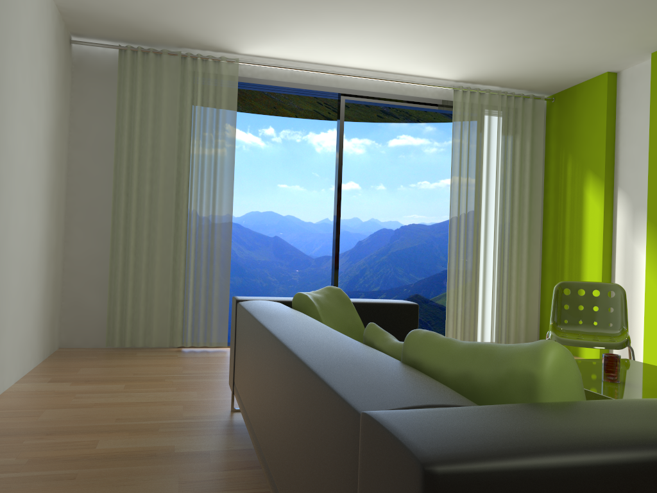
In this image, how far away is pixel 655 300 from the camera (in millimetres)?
4551

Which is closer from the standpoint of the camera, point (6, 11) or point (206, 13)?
point (6, 11)

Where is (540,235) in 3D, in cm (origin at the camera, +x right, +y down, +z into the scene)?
(224, -12, 601)

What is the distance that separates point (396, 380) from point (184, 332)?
4164 mm

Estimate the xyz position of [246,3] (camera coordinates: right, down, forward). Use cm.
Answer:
(-59, -173, 405)

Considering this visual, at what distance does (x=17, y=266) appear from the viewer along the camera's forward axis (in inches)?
138

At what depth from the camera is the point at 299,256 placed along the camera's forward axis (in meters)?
11.7

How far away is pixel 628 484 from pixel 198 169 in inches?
184

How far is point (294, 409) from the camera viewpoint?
1.39 m

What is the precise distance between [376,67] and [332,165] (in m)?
6.51

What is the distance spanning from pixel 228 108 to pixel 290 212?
259 inches

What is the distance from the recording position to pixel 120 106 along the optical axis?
4.88 meters

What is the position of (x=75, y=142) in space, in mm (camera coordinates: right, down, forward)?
(-2167, -893, 4872)

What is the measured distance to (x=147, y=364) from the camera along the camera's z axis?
426cm

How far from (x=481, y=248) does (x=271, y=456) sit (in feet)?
14.3

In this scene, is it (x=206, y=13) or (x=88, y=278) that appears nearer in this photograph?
(x=206, y=13)

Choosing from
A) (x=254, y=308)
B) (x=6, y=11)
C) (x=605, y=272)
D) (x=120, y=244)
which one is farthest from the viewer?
(x=605, y=272)

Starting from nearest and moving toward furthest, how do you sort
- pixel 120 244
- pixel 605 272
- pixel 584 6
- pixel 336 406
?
pixel 336 406
pixel 584 6
pixel 120 244
pixel 605 272

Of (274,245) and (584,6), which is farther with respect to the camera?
(274,245)

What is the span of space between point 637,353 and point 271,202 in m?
7.91

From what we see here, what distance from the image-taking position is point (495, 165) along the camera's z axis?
18.8ft

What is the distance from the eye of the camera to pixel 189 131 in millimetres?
5001

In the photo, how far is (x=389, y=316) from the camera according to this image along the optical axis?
10.2 ft
